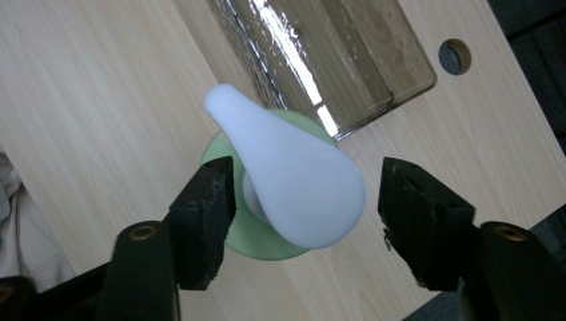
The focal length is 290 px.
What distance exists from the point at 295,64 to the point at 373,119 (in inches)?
4.91

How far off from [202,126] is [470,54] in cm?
36.0

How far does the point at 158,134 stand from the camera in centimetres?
31.4

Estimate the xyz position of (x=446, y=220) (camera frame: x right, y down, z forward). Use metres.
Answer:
(0.039, 0.014, 0.068)

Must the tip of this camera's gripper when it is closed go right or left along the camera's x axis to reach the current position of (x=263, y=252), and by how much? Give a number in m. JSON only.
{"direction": "left", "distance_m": 0.018}

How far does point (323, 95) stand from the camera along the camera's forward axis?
0.348 m

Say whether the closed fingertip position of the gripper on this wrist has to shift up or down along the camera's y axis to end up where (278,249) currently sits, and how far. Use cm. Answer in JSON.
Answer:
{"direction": "down", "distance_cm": 3.9}

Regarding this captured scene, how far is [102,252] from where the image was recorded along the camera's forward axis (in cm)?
30.1

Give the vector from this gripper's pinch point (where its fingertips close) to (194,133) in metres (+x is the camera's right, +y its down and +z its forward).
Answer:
(-0.106, -0.036, 0.208)

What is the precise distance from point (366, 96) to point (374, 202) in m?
0.129

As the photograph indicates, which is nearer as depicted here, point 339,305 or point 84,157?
point 84,157

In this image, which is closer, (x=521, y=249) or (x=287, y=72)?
(x=521, y=249)

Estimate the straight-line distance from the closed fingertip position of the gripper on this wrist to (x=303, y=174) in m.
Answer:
0.024

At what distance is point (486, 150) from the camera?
37.9 centimetres

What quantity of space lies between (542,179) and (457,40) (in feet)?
0.726

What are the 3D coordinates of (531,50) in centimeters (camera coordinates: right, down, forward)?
(98.3, -43.3, 113.6)

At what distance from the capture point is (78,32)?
0.306 meters

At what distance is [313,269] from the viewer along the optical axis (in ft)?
1.096

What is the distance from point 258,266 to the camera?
12.77 inches

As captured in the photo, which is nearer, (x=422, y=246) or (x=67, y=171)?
(x=422, y=246)

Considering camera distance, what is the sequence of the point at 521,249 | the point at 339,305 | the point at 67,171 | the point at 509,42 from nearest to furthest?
the point at 521,249, the point at 67,171, the point at 339,305, the point at 509,42

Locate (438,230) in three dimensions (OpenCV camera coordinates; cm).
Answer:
(3.8, 1.7, 7.0)

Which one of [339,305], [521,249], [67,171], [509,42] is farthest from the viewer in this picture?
[509,42]

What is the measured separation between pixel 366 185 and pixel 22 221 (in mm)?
391

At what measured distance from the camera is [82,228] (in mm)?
298

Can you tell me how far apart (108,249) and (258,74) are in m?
0.238

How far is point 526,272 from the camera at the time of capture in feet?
0.178
